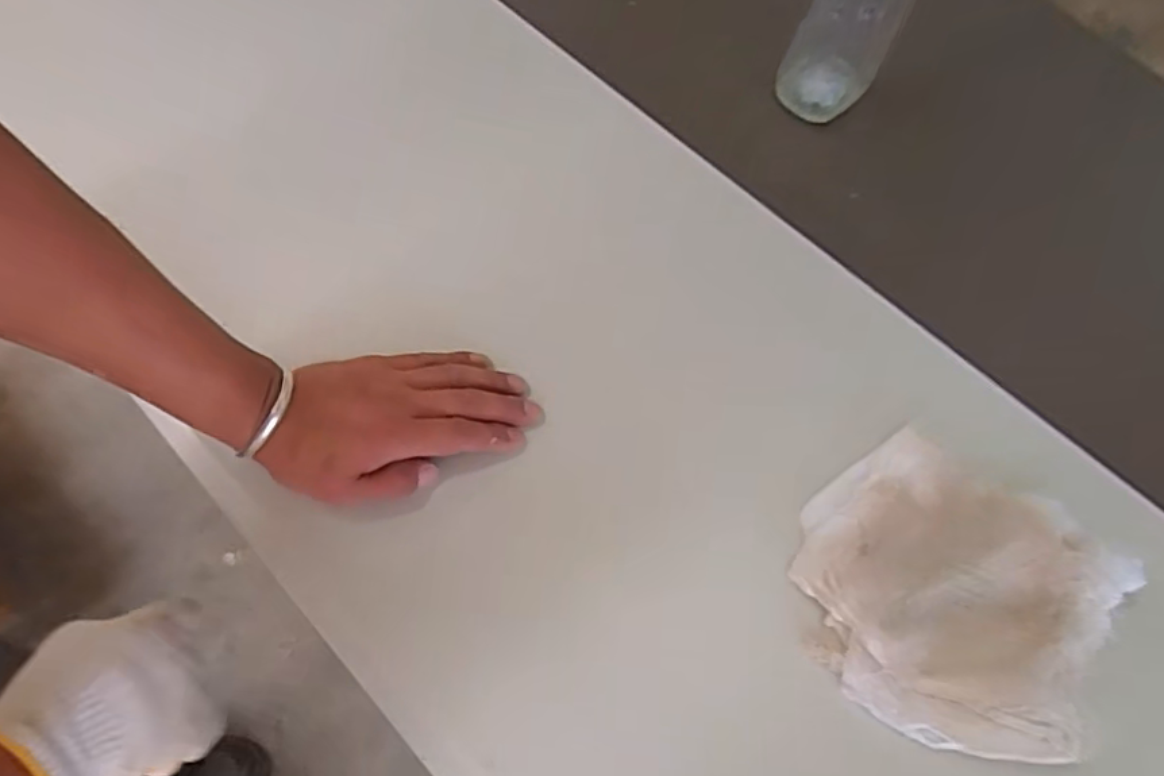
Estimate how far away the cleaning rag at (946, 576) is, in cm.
44.0
